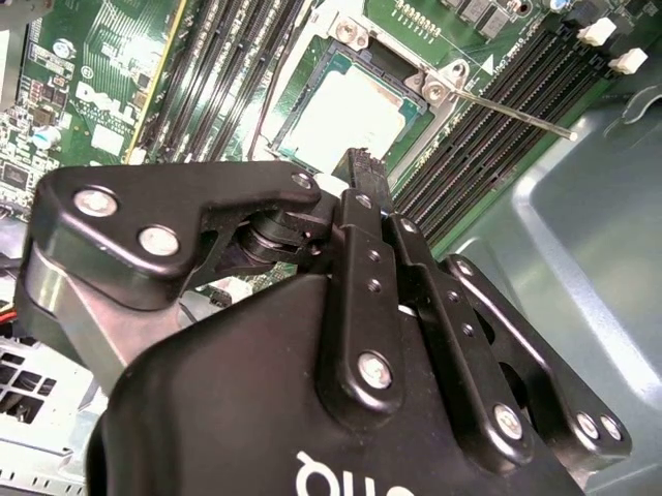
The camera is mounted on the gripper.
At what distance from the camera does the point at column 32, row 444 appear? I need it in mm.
It's 225 mm away.
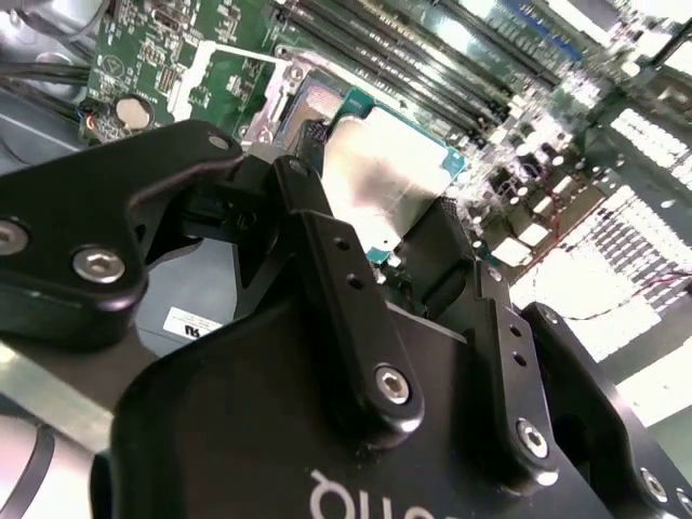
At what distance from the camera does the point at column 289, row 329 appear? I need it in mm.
It's 76 mm away.
